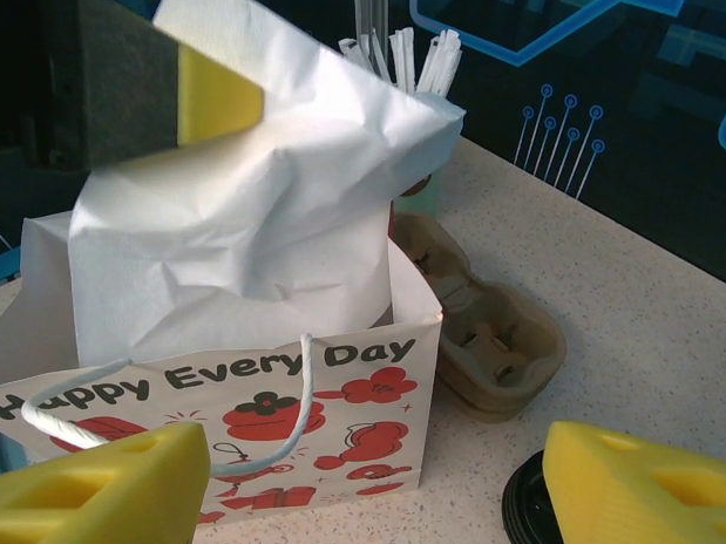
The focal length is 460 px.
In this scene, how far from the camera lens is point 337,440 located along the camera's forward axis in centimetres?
28.2

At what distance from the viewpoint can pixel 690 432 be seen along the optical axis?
420 mm

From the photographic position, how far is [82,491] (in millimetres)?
72

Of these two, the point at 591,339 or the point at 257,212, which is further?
the point at 591,339

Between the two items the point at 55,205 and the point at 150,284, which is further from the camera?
the point at 55,205

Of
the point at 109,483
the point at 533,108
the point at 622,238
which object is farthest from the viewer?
the point at 533,108

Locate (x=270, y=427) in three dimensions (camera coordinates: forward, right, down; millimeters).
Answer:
(255, -52, 86)

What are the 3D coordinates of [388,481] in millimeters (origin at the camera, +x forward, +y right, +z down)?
(363, 21, 166)

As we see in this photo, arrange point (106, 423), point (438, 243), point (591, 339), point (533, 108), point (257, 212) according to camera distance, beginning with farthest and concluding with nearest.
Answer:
point (533, 108), point (591, 339), point (438, 243), point (106, 423), point (257, 212)

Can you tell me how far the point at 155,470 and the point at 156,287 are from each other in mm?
143

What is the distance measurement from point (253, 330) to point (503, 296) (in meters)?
0.270

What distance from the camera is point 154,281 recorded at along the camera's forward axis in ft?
0.657

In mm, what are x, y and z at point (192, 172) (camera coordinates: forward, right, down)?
(188, -69, -40)

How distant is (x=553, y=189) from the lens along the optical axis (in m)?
0.660

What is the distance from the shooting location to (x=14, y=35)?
5.71 inches

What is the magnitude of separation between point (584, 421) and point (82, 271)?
431mm

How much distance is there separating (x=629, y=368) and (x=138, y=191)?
479mm

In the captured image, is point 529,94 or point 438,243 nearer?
point 438,243

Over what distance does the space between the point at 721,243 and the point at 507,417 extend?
355mm

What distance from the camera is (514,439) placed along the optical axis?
1.389ft

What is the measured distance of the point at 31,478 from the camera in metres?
0.068

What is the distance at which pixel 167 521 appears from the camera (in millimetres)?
76

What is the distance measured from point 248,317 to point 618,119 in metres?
0.530
